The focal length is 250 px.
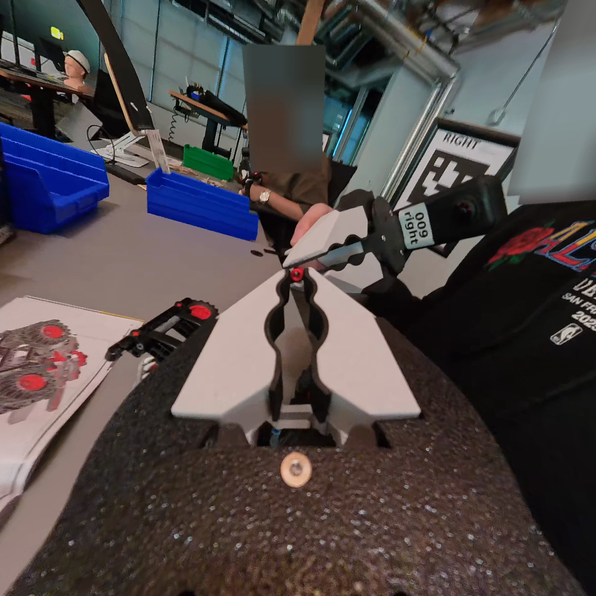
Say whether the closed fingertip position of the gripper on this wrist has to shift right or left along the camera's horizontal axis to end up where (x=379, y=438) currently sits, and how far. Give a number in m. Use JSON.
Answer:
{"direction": "right", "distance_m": 0.020}

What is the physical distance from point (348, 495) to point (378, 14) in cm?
395.3

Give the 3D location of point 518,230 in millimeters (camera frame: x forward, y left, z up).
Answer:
(267, -236, 72)

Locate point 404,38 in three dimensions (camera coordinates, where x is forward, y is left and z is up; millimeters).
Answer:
(2727, -1166, 2836)

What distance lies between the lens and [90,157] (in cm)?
51.0

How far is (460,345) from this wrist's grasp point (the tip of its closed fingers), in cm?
18.6

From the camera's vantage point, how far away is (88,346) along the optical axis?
10.54 inches

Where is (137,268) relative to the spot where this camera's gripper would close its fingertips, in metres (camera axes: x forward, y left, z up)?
(0.263, 0.266, 0.034)

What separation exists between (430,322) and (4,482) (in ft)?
1.243

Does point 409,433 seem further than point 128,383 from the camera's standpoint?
No

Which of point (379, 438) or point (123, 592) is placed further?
point (379, 438)

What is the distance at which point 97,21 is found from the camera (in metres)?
0.817

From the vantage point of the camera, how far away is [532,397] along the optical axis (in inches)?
6.76

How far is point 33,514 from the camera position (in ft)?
0.522

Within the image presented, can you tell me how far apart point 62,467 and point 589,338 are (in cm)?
37.5

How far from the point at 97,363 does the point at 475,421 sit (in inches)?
12.50

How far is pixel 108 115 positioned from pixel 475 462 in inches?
173.76

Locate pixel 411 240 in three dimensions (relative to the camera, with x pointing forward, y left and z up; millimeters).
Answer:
(250, -114, 57)

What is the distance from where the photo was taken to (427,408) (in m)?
0.066

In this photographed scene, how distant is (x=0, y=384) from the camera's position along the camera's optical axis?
0.204m

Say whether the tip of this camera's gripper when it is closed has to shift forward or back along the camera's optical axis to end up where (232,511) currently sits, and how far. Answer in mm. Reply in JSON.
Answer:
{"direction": "back", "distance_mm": 108}

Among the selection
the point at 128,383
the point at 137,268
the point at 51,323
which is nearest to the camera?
the point at 128,383

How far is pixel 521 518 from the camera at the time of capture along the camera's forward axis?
0.154ft

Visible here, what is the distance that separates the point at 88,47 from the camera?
458.7cm

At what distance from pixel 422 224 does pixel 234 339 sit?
0.220m

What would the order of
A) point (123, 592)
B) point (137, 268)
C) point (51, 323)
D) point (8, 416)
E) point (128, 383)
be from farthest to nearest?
1. point (137, 268)
2. point (51, 323)
3. point (128, 383)
4. point (8, 416)
5. point (123, 592)

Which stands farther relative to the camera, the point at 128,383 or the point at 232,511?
the point at 128,383
